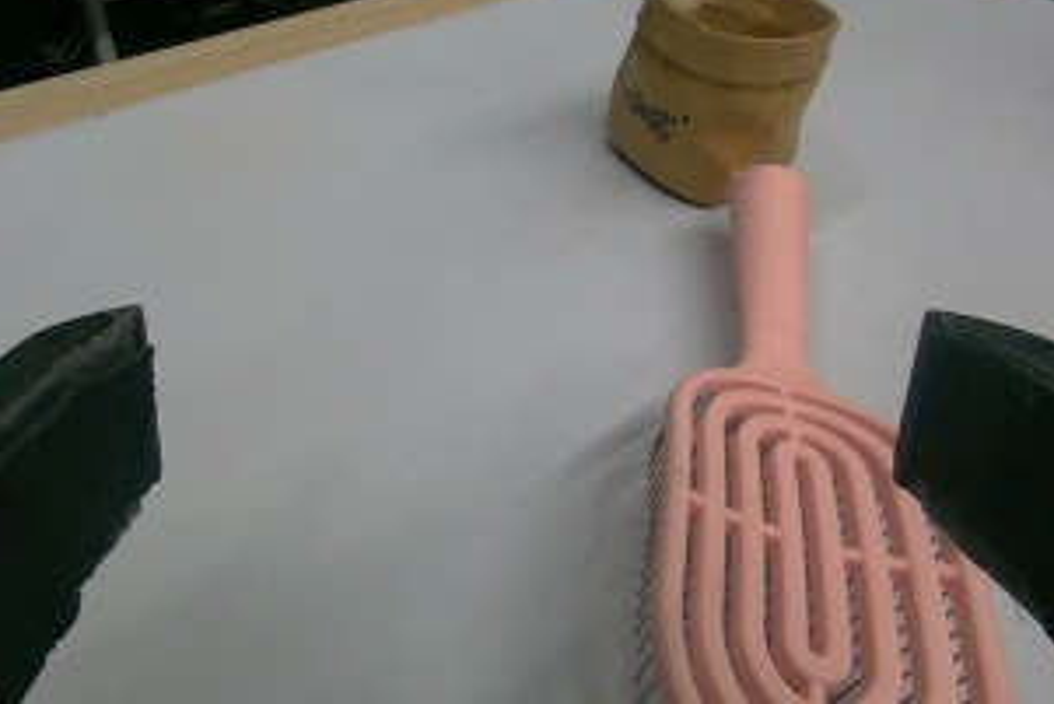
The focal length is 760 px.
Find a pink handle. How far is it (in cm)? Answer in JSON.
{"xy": [772, 190], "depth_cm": 28.2}
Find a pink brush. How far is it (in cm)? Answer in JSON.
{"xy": [817, 600], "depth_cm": 16.7}
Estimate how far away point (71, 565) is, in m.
0.070
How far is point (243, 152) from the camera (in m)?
0.350
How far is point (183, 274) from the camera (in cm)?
28.6
